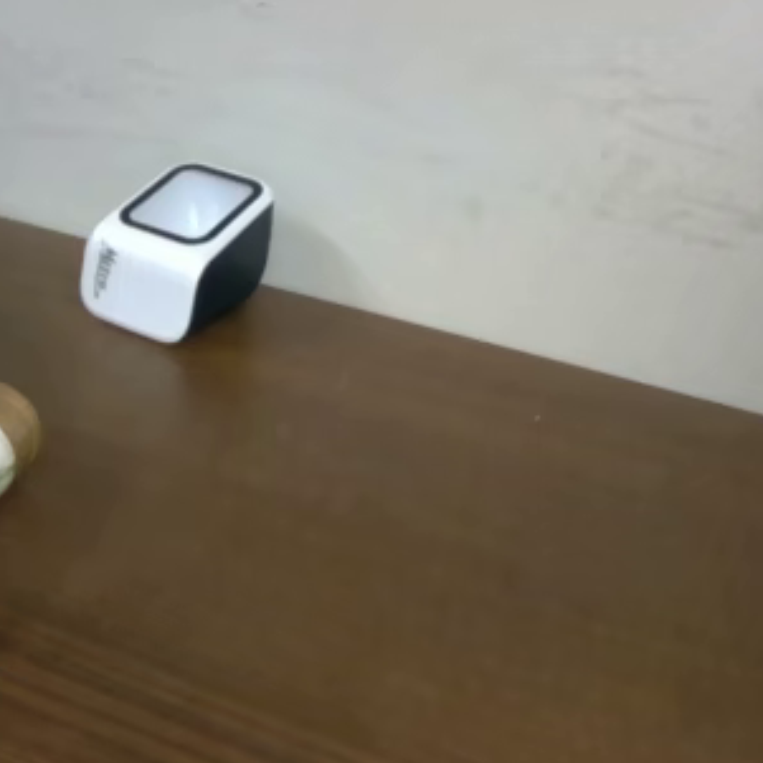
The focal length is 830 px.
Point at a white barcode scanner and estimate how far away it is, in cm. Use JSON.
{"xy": [173, 264], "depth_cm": 52.6}
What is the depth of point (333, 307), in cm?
64.6
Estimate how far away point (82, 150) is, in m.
0.664
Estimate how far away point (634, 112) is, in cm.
54.3
